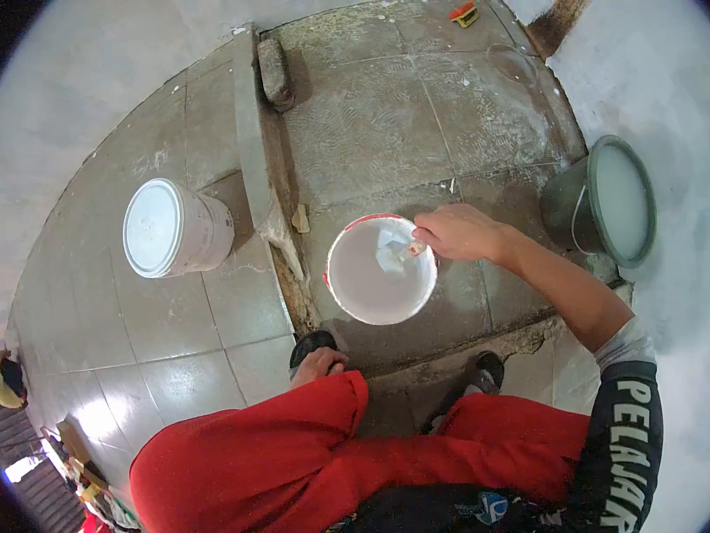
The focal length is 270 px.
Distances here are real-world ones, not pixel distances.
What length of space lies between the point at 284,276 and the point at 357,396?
313 millimetres

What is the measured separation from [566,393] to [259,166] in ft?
3.192

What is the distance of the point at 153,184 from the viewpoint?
0.388 m

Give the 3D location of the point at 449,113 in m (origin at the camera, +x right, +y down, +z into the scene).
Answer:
(0.235, -0.394, 0.589)

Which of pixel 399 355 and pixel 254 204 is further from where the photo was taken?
pixel 399 355

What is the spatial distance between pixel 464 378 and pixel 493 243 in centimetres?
36.2

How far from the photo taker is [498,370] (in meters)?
0.524

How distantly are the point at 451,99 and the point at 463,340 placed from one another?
62.1cm

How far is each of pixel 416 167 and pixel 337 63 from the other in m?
0.377

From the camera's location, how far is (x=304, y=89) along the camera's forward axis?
1.958ft

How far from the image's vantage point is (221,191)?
57.9 centimetres

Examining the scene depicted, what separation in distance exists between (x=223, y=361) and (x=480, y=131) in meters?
0.876

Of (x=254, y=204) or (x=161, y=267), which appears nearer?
(x=161, y=267)

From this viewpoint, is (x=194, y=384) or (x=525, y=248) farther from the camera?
(x=194, y=384)

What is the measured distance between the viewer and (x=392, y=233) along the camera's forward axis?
1.951ft

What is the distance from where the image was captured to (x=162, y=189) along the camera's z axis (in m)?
0.386

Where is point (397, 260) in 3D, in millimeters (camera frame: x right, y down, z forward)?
(81, -12, 522)

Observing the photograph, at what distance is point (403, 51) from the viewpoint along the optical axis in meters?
0.583

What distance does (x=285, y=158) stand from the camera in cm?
60.6

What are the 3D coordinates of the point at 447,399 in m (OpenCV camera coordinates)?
(0.197, 0.290, 0.516)

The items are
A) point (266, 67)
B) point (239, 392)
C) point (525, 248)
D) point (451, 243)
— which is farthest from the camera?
point (239, 392)

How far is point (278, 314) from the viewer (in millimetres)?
582

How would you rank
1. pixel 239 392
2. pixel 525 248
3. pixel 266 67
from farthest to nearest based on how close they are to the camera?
1. pixel 239 392
2. pixel 266 67
3. pixel 525 248
